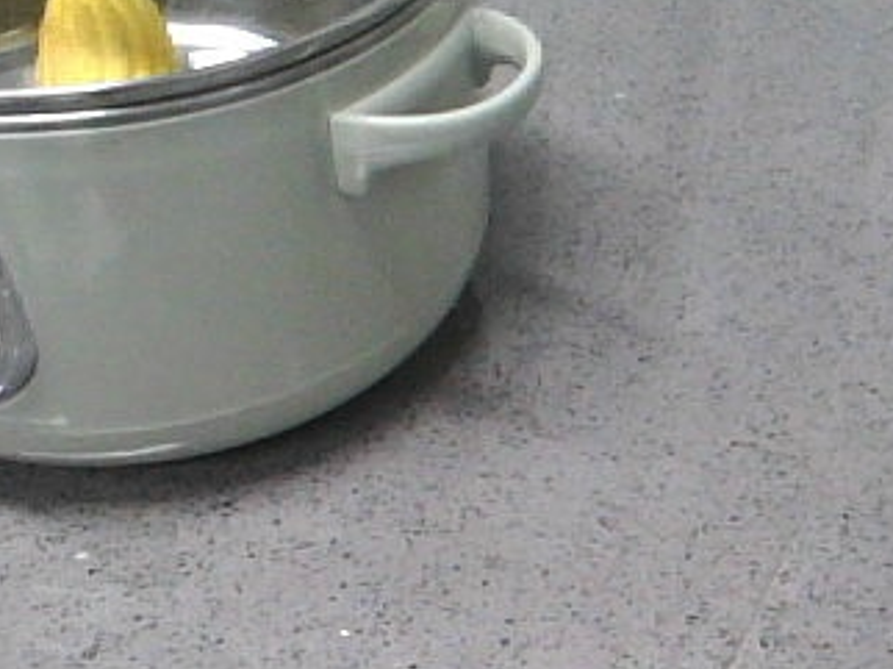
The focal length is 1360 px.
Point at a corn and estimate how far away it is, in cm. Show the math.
Position in the image: (101, 34)
Opposite edges: (42, 22), (165, 22)
Apparent size = 165 − 42 = 123 px
Physical size ≈ 4.0 cm
Distance = focal length × physical size ÷ apparent size = 1360 × 4.0 ÷ 123 = 44.2 cm
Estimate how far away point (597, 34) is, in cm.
63.5
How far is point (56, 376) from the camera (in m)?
0.38
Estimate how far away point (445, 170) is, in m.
0.41
